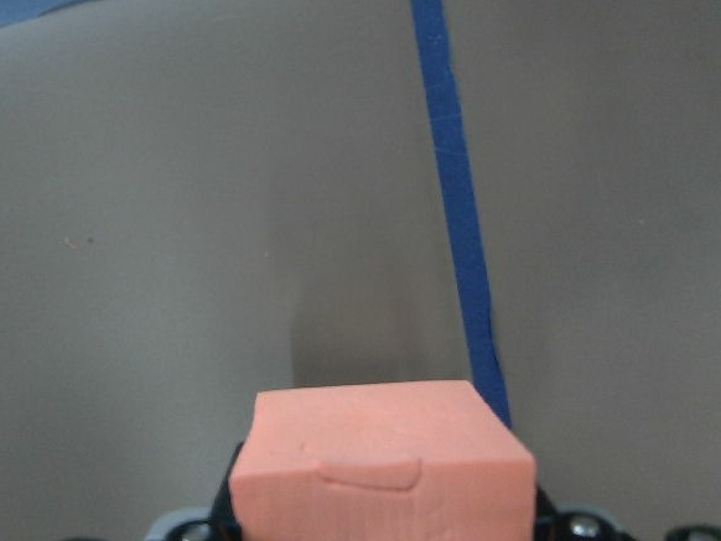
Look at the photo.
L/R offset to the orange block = 2 millimeters to the right
